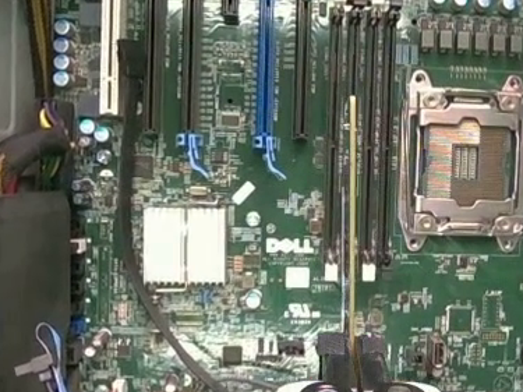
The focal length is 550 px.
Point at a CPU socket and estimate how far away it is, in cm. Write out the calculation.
Location: (463, 137)
Edges: (464, 88), (464, 235)
Apparent span = 235 − 88 = 147 px
True span ≈ 8.4 cm
Distance from the camera = focal length × true span / apparent span = 550 × 8.4 / 147 = 31.4 cm
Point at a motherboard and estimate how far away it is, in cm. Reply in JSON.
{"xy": [334, 36], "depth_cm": 30.8}
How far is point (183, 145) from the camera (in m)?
0.305
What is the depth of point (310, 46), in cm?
30.7
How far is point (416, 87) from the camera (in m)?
0.314
